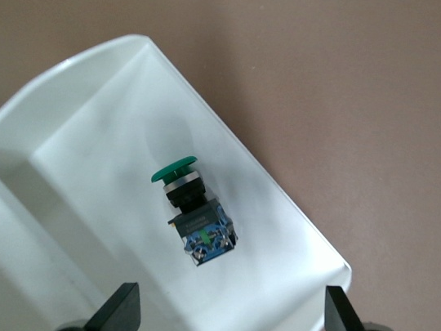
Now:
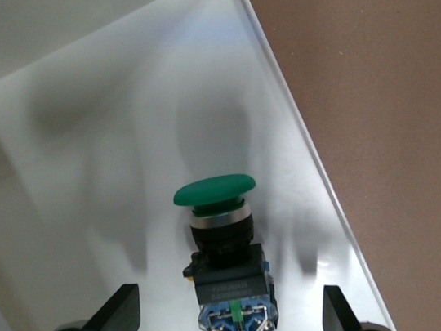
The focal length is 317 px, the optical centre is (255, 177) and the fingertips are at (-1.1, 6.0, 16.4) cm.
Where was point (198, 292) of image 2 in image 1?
[179, 230]
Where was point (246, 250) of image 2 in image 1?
[201, 198]
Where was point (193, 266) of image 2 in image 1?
[175, 217]
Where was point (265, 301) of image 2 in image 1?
[218, 225]
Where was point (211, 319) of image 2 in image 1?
[191, 246]
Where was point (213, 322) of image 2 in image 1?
[193, 247]
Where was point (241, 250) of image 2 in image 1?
[197, 198]
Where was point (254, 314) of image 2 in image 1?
[216, 236]
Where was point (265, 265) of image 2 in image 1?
[215, 204]
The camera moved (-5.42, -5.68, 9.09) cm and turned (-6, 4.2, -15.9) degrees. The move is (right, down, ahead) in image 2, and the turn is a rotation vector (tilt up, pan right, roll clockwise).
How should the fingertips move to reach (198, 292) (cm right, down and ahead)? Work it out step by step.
Match in image 1: (179, 230)
Lens distortion: small
Without the rotation = (179, 230) rotated by (6, -4.2, 15.9) degrees = (148, 171)
Parallax in y = 171 - 292 = -121 px
Pixels from centre = 171 - 177 = -6 px
Depth = (focal length * move down - pixels from centre * move ahead) / parallax = (317 * (-5.68) - (-6) * 9.09) / (-121) = (-1800.56 - (-54.54)) / (-121) = -1746.02 / (-121) = 14.4 cm
Right of the camera = (x - centre x) * depth / focal length = (198 - 255) * 14.4 / 317 = -2.6 cm
Down from the camera = (y - centre y) * depth / focal length = (292 - 177) * 14.4 / 317 = 5.2 cm
Offset = (right, down, depth) - fingertips = (-2.6, 5.2, 14.4) - (-1.1, 6.0, 16.4) = (-1.5, -0.8, -2.0) cm
Between the fingers? yes
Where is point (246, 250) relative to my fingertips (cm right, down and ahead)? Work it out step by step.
Match in image 1: (201, 198)
Lens distortion: small
Without the rotation = (201, 198) rotated by (6, -4.2, 15.9) degrees = (178, 146)
Parallax in y = 146 - 250 = -104 px
Pixels from centre = 146 - 177 = -31 px
Depth = (focal length * move down - pixels from centre * move ahead) / parallax = (317 * (-5.68) - (-31) * 9.09) / (-104) = (-1800.56 - (-281.79)) / (-104) = -1518.77 / (-104) = 14.6 cm
Right of the camera = (x - centre x) * depth / focal length = (246 - 255) * 14.6 / 317 = -0.4 cm
Down from the camera = (y - centre y) * depth / focal length = (250 - 177) * 14.6 / 317 = 3.4 cm
Offset = (right, down, depth) - fingertips = (-0.4, 3.4, 14.6) - (-1.1, 6.0, 16.4) = (0.7, -2.6, -1.8) cm
Between the fingers? no
